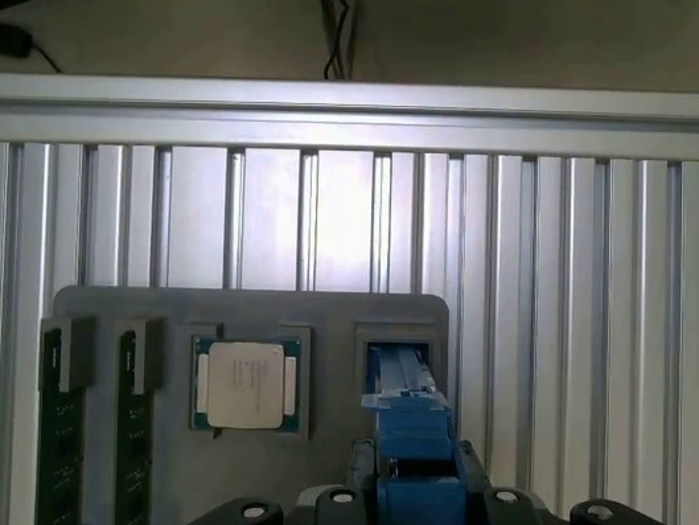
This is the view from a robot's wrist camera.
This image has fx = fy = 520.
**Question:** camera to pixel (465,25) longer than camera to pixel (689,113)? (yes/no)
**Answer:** Yes

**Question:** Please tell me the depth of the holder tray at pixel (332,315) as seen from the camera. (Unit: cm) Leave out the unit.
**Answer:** 27.1

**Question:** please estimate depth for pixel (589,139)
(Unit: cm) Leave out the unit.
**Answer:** 27.6

